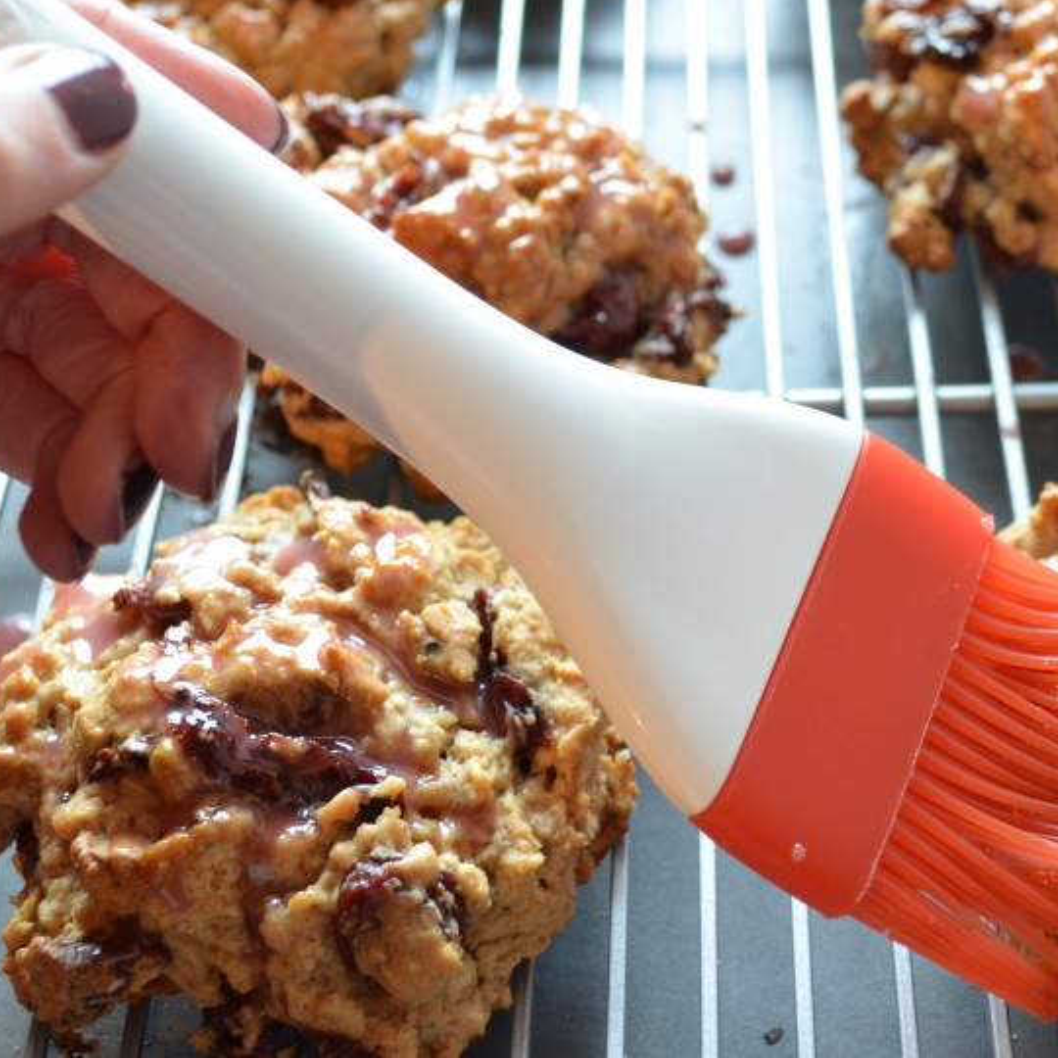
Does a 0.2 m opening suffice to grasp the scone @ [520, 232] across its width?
Yes.
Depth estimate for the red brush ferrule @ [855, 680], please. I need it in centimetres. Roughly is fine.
~33 cm.
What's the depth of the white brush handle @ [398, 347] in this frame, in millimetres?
~334 mm.
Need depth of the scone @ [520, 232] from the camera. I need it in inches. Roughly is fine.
~16 in.
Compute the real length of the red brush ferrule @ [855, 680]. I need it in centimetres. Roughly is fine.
~5 cm.
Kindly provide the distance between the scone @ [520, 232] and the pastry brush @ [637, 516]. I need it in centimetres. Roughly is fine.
~8 cm.
